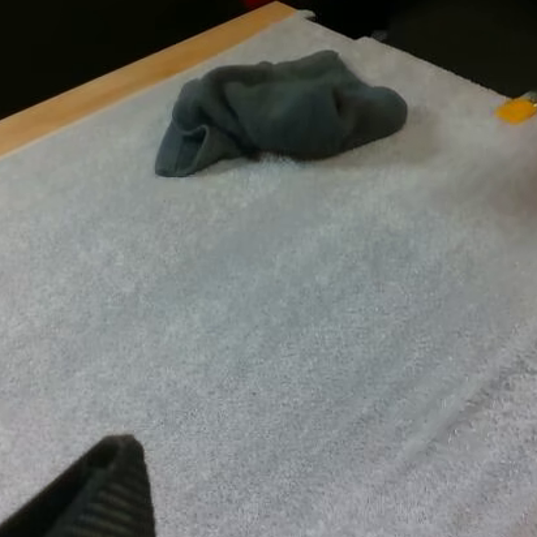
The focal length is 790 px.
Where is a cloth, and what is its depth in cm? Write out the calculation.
Pixel: (305, 110)
Edge pixels: (167, 129), (395, 92)
Apparent size = √((395 − 167)² + (129 − 92)²) = 231 px
Actual size ≈ 20.1 cm
Depth = focal length × actual size ÷ apparent size = 790 × 20.1 ÷ 231 = 68.7 cm
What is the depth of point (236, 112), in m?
0.646
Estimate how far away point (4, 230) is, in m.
0.593
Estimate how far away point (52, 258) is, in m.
0.574
